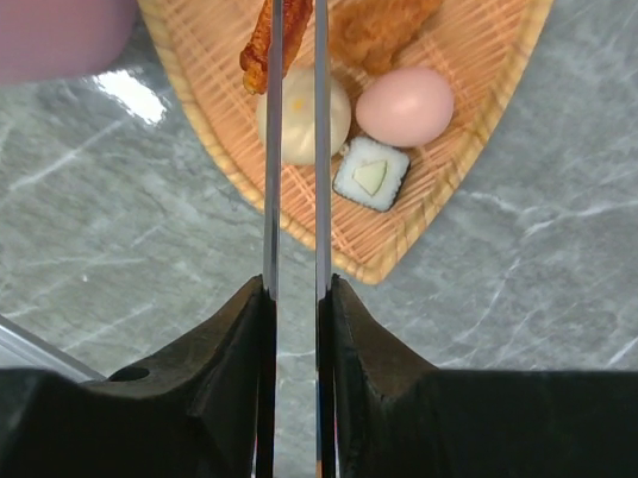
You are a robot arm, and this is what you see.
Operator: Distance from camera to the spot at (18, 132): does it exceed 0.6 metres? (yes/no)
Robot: No
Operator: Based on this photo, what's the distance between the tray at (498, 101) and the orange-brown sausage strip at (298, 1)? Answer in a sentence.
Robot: The distance from the tray at (498, 101) to the orange-brown sausage strip at (298, 1) is 0.149 metres.
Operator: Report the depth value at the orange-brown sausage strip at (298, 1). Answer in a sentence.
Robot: The distance from the camera to the orange-brown sausage strip at (298, 1) comes out to 0.177 metres.
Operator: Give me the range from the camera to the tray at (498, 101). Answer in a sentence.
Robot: The camera sees the tray at (498, 101) at a depth of 0.274 metres.
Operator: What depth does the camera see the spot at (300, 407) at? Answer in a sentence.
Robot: The camera is separated from the spot at (300, 407) by 0.412 metres.
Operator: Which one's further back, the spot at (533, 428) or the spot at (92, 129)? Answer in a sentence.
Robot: Checking the spot at (533, 428) against the spot at (92, 129), the farther from the camera turns out to be the spot at (92, 129).
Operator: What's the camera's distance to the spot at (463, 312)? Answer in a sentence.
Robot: Measured from the camera, the spot at (463, 312) is 0.376 metres away.
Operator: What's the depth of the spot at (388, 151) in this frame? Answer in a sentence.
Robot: The depth of the spot at (388, 151) is 0.291 metres.
